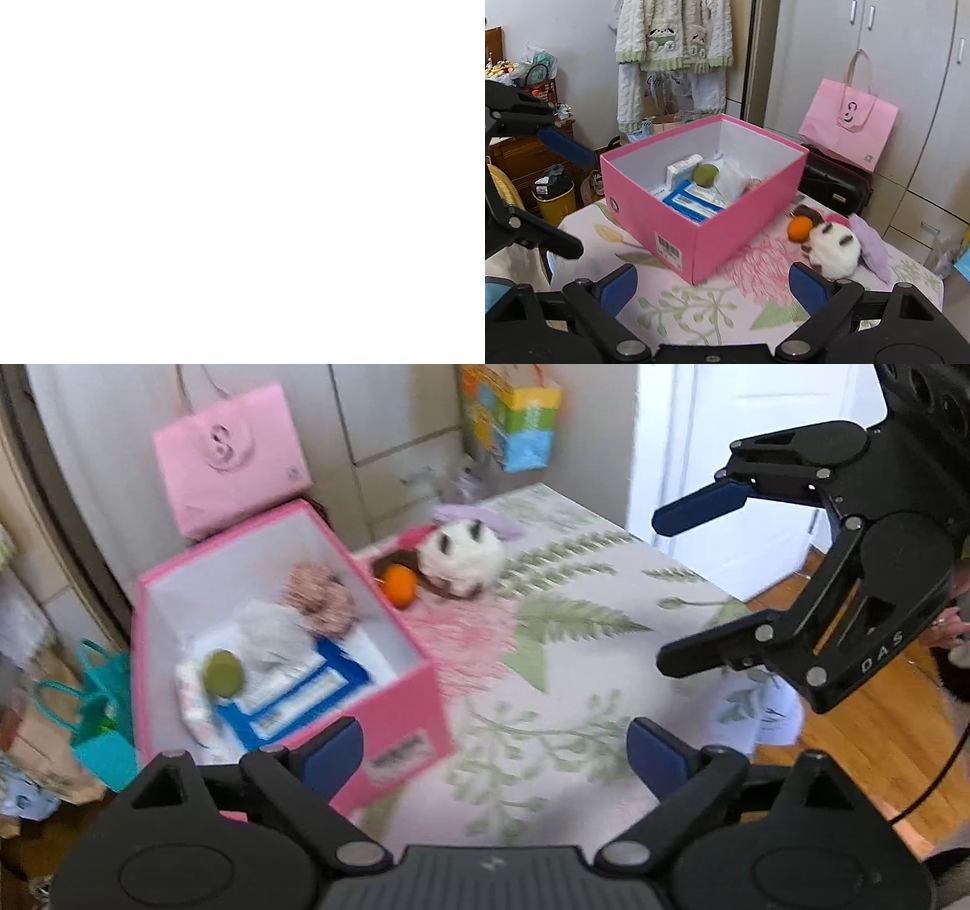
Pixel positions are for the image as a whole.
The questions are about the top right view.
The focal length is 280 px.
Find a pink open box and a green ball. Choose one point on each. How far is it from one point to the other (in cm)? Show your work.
Pink open box: pixel (716, 245), depth: about 34.3 cm
Green ball: pixel (705, 174), depth: about 51.4 cm
Difference in the image plane: about 10.7 cm
Depth difference = 51.4 - 34.3 = 17.1 cm
Distance = sqrt(difference in the image plane^2 + depth difference^2) = sqrt(10.7^2 + 17.1^2) = 20.2 cm
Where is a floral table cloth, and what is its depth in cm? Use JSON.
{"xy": [698, 305], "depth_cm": 33.4}
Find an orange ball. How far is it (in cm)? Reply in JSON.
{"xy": [799, 228], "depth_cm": 42.1}
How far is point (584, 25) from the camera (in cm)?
125.0
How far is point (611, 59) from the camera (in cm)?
150.1
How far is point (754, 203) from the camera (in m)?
0.371
